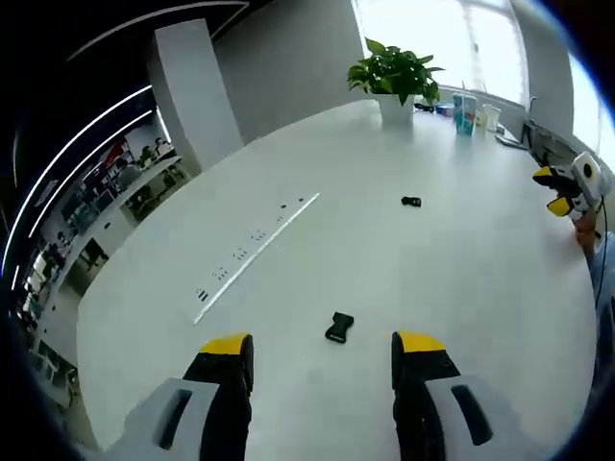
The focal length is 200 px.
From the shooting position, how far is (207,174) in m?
0.658

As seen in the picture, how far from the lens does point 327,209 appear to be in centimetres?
32.9

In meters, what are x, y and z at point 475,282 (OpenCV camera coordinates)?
(0.182, 0.047, 0.181)

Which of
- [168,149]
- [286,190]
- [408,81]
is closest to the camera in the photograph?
[286,190]

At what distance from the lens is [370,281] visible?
0.718 ft

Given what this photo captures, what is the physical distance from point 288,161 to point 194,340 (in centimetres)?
47.9

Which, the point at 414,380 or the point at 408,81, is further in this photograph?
the point at 408,81

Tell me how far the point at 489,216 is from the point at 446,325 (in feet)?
0.699

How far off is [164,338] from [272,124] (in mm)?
3098

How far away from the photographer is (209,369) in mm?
68

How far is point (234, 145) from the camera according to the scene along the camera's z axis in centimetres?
225.8

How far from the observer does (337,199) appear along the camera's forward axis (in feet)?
1.132

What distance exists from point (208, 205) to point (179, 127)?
85.67 inches

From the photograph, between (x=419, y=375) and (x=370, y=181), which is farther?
(x=370, y=181)

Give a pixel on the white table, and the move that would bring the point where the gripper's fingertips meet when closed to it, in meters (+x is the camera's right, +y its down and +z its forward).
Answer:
[461,278], offset (0.170, -0.009, 0.066)

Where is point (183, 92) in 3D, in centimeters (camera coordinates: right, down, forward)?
(-148.3, -164.5, 139.8)

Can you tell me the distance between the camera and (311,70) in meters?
1.728

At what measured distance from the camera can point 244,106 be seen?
8.396 ft
